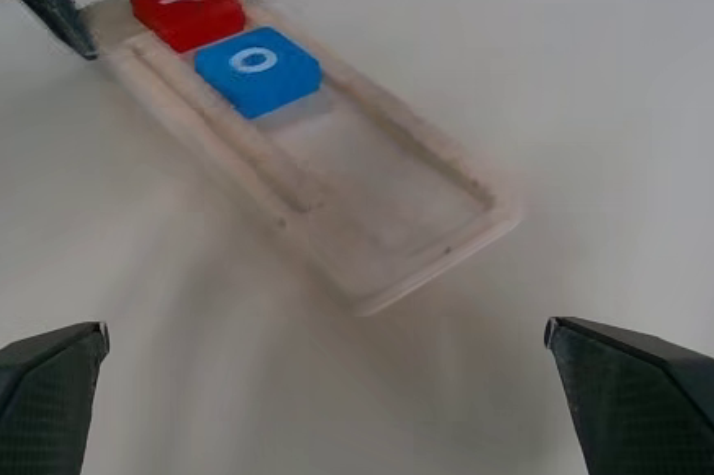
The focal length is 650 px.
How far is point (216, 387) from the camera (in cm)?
16.9
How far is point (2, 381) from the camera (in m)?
0.072
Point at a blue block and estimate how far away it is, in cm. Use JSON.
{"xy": [255, 69], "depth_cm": 23.2}
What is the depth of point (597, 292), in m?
0.178
